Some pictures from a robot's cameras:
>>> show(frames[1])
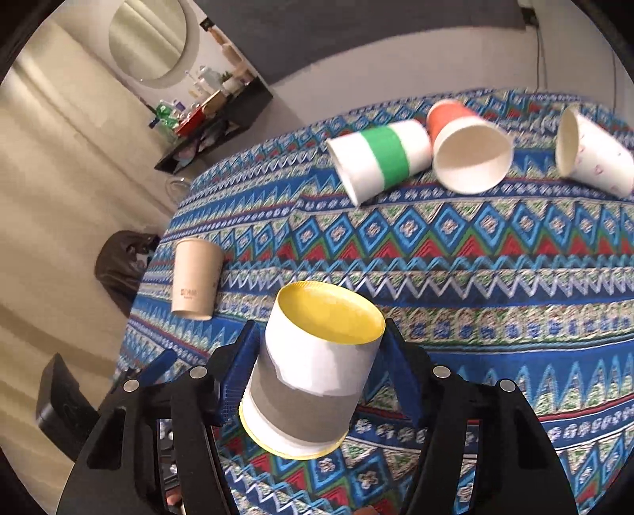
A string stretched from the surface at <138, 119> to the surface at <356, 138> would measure 55.6 inches.
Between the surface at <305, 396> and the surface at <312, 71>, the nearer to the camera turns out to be the surface at <305, 396>.
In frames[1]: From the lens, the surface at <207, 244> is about 10.7 inches away.
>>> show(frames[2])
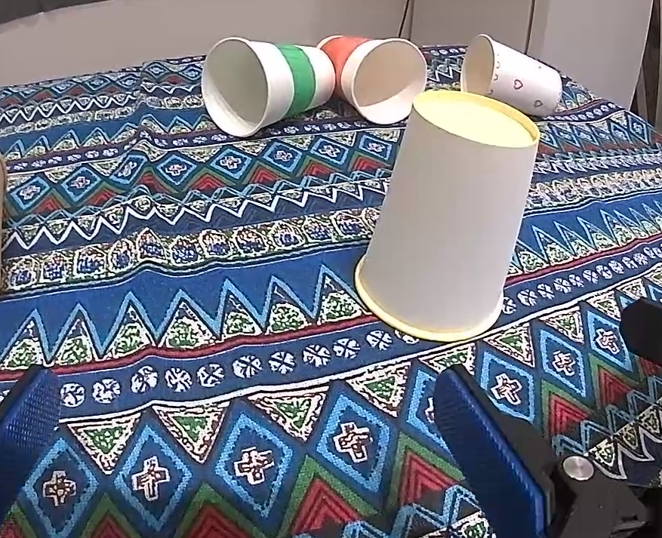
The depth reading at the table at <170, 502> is 5.2 inches.
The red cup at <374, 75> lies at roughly 14.1 inches from the camera.
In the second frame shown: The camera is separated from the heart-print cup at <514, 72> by 15.2 inches.
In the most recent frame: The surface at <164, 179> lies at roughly 11.0 inches from the camera.
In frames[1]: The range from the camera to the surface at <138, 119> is 35.2 inches.
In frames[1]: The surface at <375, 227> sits 8.8 inches from the camera.
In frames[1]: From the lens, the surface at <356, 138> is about 7.6 inches away.
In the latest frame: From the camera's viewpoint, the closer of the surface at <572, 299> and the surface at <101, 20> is the surface at <572, 299>.
